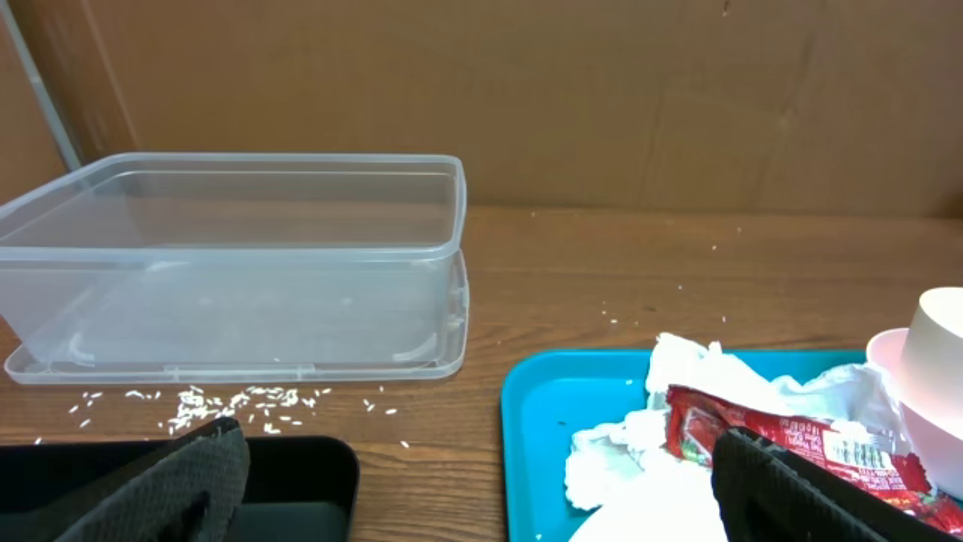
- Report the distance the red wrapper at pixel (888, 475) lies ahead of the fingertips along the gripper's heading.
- 11.5 cm forward.
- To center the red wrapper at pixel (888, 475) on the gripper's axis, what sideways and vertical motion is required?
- It's 21.7 cm to the right and 13.9 cm down.
